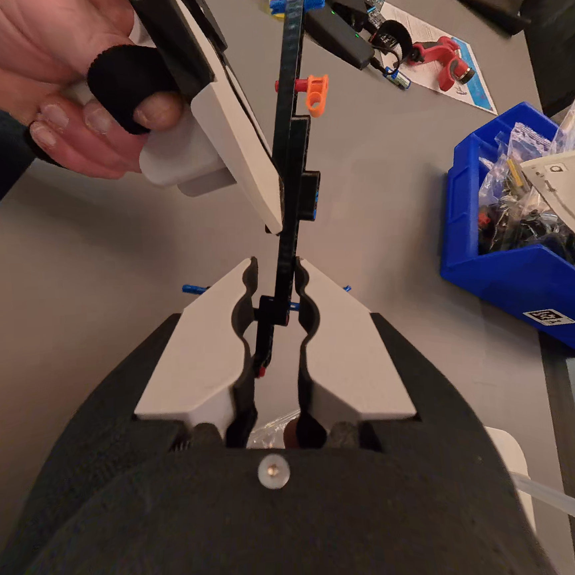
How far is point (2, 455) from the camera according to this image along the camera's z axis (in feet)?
0.488

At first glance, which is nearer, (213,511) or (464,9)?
(213,511)

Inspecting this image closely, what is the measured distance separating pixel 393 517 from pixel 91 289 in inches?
8.68

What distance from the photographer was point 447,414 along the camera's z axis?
0.065m

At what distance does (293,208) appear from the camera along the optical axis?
13.5 cm

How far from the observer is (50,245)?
18.9 centimetres

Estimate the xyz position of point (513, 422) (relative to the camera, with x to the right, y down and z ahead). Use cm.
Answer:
(24.5, 14.6, 30.2)

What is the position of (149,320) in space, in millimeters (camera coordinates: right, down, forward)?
(-105, 25, 199)

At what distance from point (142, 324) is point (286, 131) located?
0.164m

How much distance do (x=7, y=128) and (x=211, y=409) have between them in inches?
13.91

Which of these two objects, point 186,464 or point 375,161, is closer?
point 186,464

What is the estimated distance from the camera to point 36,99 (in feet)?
0.442

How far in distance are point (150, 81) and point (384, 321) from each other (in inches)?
5.28

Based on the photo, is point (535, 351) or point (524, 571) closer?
point (524, 571)

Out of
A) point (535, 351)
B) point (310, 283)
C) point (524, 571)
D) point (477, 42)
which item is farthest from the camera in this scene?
point (477, 42)

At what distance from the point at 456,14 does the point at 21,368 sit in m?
1.043

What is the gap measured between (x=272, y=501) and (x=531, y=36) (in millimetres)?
1311

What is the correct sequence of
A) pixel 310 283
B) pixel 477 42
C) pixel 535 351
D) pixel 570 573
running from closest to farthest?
pixel 310 283, pixel 570 573, pixel 535 351, pixel 477 42

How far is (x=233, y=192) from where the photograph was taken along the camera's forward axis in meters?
0.261

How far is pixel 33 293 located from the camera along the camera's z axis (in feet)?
0.581

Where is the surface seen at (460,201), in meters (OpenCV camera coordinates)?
(0.204, -0.101, 0.324)

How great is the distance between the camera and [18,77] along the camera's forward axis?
128mm

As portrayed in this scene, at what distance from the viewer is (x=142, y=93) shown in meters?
0.110
